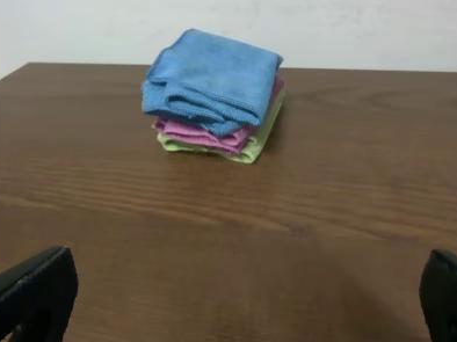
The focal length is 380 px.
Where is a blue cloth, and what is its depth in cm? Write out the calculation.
Location: (208, 86)
Opposite edges: (153, 65), (268, 101)
Size in pixels = sqrt((268 - 153)^2 + (101 - 65)^2) = 121 px
Physical size: about 12.6 cm
Depth = focal length * physical size / size in pixels = 380 * 12.6 / 121 = 39.6 cm
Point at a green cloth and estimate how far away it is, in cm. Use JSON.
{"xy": [174, 145], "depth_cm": 42.6}
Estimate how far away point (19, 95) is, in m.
0.586
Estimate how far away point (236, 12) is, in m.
0.639
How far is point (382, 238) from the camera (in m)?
0.311
